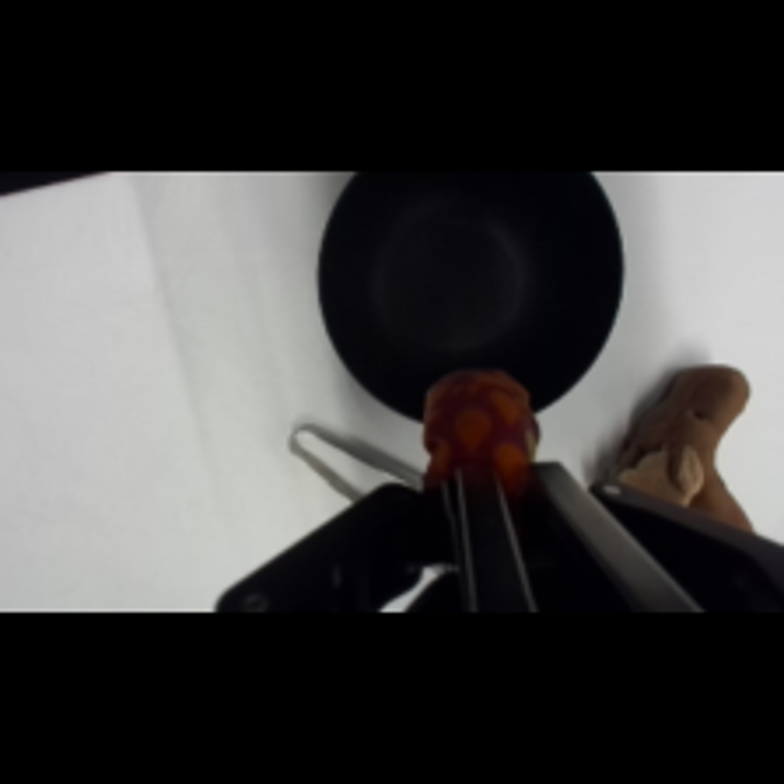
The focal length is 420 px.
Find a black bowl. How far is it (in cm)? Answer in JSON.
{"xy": [425, 274], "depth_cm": 30.1}
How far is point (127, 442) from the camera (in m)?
0.323
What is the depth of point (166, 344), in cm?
31.1
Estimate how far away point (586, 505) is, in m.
0.096
